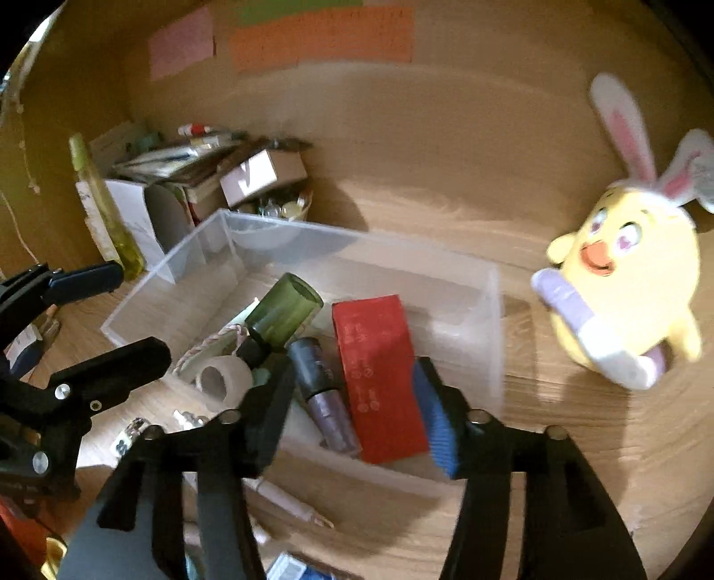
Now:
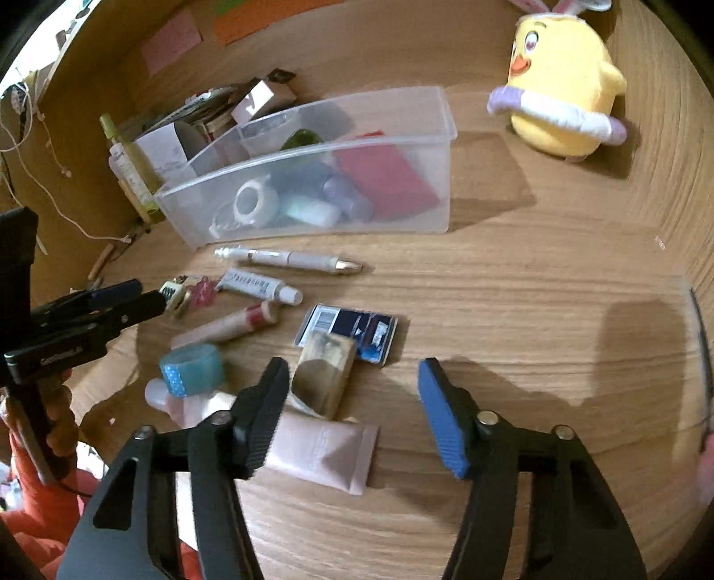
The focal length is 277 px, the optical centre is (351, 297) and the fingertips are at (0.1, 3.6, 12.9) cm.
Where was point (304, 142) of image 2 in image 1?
[296, 295]
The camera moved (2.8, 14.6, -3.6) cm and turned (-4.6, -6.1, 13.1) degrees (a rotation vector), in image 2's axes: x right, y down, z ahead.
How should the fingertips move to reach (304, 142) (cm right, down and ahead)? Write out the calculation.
Same point in image 1: (296, 295)
Lens distortion: too large to triangulate
Estimated depth ≈ 24.4 cm
Right of the camera ≈ -4.7 cm
Down from the camera ≈ -15.6 cm
Offset = (right, down, depth) - fingertips = (-4.7, -15.6, 24.4) - (0.1, 3.6, 12.9) = (-4.8, -19.2, 11.5) cm
Between the fingers? no
